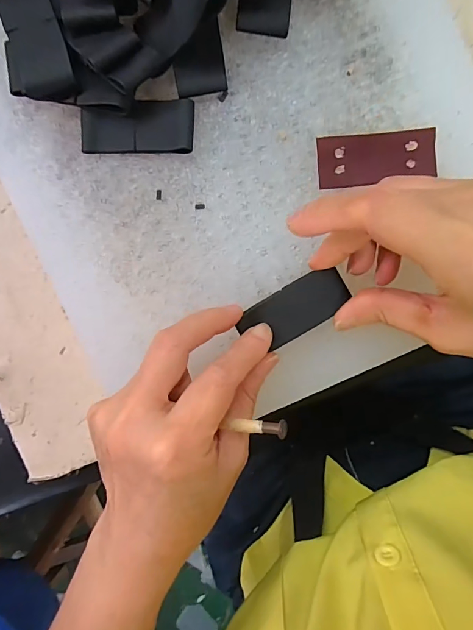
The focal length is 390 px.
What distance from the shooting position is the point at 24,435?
0.25 meters

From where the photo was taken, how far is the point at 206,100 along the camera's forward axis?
0.21m

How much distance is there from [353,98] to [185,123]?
90 mm

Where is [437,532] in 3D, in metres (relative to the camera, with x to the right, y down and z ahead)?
(0.107, 0.117, 0.206)

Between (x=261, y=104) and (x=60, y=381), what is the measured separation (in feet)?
0.67

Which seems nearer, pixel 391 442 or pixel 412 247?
pixel 412 247

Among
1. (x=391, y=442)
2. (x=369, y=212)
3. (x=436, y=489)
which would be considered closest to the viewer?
(x=369, y=212)

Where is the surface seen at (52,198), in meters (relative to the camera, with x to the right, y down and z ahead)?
(-0.105, -0.066, 0.220)

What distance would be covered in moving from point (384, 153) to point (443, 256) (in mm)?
92

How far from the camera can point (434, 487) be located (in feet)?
0.76

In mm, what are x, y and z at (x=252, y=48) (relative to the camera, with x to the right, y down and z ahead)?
(9, -143, 207)

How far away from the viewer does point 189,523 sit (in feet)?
0.57

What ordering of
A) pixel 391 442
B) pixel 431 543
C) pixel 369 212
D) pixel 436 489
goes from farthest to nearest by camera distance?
1. pixel 391 442
2. pixel 436 489
3. pixel 431 543
4. pixel 369 212

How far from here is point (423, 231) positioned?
0.449ft

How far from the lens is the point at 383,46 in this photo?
20.1 centimetres

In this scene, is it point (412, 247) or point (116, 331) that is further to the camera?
point (116, 331)

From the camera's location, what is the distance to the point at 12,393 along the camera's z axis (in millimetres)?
250

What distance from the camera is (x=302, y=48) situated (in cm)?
20.5

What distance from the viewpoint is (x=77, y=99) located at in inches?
8.07

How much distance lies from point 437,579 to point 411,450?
14.4 centimetres

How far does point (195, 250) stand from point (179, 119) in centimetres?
6.9

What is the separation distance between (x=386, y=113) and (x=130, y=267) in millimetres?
161

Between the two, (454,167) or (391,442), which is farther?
(391,442)
